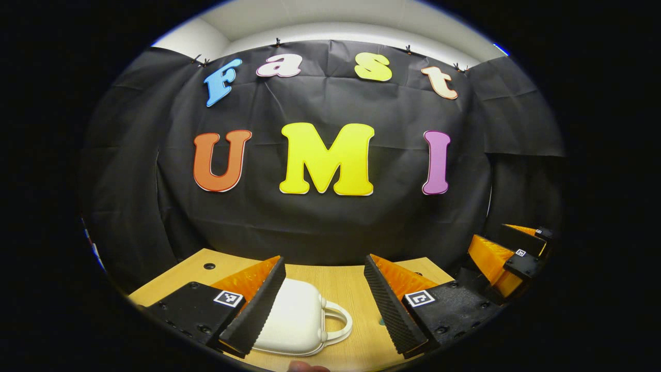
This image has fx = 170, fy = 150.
Q: Of the two, the point at <240, 195> and the light wood-grain table seen at <341, 289>, which is closest to the camera?
A. the light wood-grain table seen at <341, 289>
B. the point at <240, 195>
A: A
Q: depth of the point at <337, 299>
A. 0.68 meters
B. 0.32 meters
A: B
Q: Give me the range from the camera to the black cloth wall seen at <330, 221>.
A. 0.47 meters
B. 0.23 meters
A: A
Q: Camera distance of the point at <263, 160>?
A. 0.45 meters
B. 0.27 meters
A: A
Q: If you stretched a string from the black cloth wall seen at <330, 221> straight to the point at <347, 112>, how long would it be?
A. 0.38 meters
B. 0.24 meters
C. 0.15 meters
A: A
Q: What distance separates the point at <309, 144> from the camera?
A. 0.45 meters
B. 0.21 meters
C. 0.97 meters
A: A
Q: Tell me how far into the scene the point at <398, 187> sits, measured from the camera.
A. 0.47 meters
B. 0.32 meters
A: A
Q: What's the straight distance from the point at <432, 216> over to the light wood-grain table seen at <341, 289>?
A. 2.11 meters
B. 1.23 meters
C. 0.41 meters
D. 0.71 meters
A: C
